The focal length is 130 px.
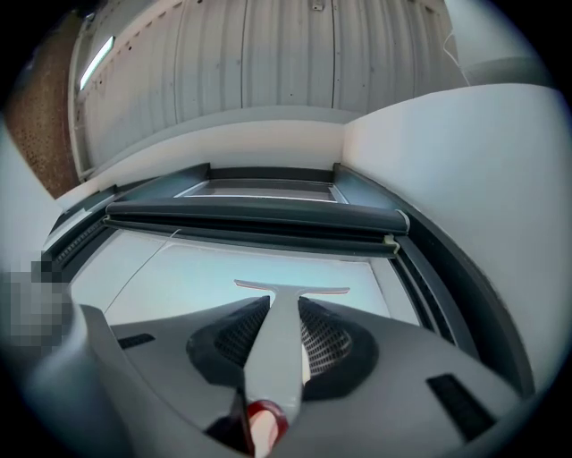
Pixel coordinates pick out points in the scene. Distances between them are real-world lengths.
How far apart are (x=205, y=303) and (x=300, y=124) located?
91.8cm

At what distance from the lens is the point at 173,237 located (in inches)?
7.95

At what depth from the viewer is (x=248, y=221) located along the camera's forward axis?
206 millimetres

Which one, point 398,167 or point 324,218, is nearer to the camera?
point 324,218

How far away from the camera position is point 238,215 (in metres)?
0.202

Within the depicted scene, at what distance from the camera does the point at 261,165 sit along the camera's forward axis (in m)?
0.829

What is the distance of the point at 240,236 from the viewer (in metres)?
0.198

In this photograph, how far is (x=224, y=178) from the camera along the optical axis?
2.846 ft

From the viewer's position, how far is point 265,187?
0.757m

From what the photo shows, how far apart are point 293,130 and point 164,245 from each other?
84.8cm

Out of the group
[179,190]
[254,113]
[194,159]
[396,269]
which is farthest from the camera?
[194,159]

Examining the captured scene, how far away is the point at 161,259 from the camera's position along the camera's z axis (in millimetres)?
227

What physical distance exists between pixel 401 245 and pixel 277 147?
32.93 inches

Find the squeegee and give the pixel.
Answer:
[284,309]

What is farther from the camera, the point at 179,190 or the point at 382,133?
the point at 179,190

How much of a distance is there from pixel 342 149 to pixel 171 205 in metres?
0.885

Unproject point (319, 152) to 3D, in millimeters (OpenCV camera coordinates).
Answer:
(218, -492, 743)

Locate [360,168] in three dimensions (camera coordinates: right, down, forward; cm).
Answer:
(32.7, -27.4, 50.0)
